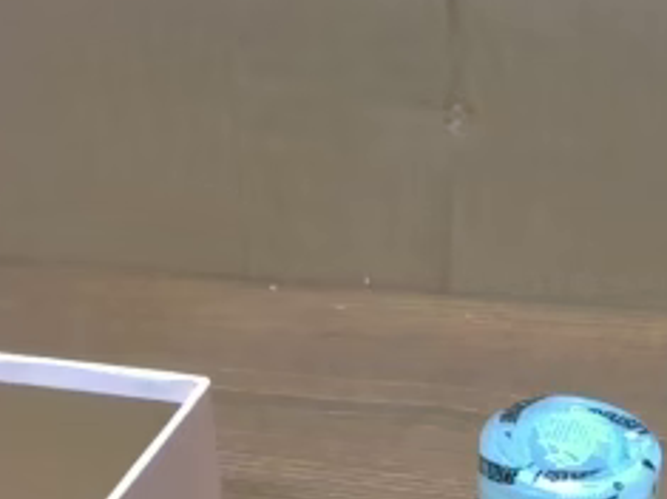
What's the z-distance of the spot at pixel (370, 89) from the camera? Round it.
Roughly 0.60 m.
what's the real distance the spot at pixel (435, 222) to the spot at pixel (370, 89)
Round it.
Roughly 0.10 m.
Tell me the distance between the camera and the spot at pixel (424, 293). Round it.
Roughly 0.64 m.
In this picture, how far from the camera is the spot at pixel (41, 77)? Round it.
Roughly 0.66 m.
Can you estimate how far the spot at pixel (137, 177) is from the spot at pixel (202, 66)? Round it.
Roughly 0.10 m.
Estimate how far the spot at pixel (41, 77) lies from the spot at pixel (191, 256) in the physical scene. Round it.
Roughly 0.16 m.
